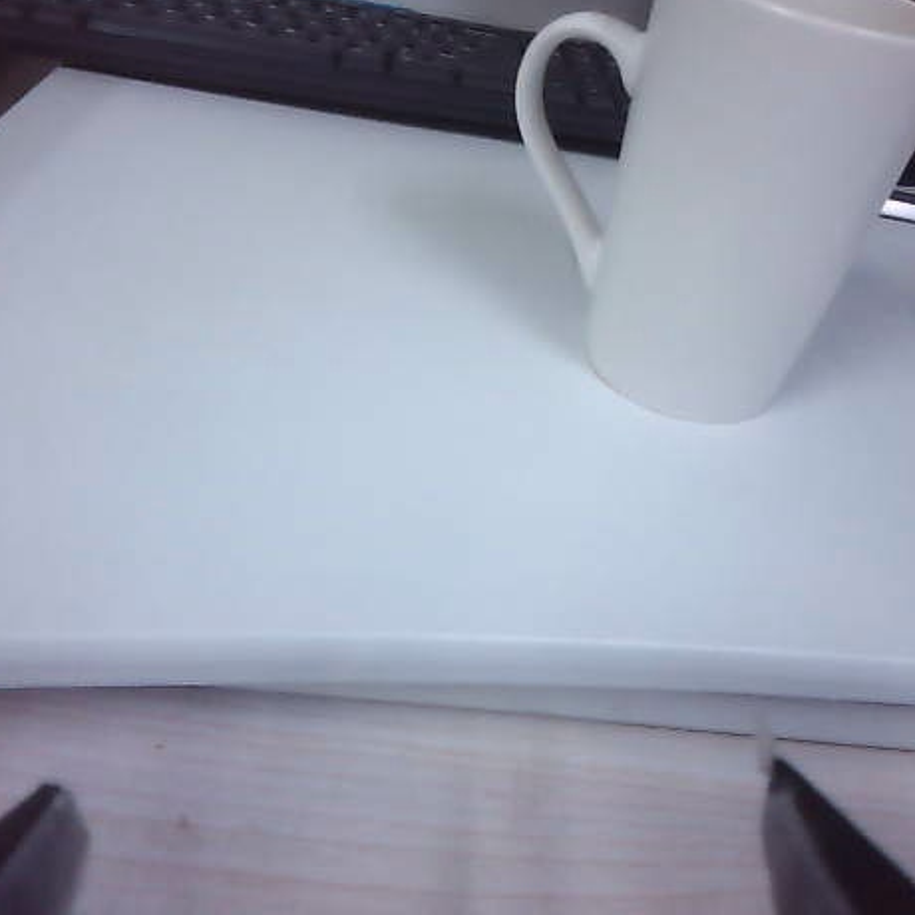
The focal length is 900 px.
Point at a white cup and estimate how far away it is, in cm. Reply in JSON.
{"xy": [788, 84], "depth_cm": 22.5}
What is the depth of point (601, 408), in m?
0.294
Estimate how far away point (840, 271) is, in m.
0.273
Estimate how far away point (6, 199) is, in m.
0.325
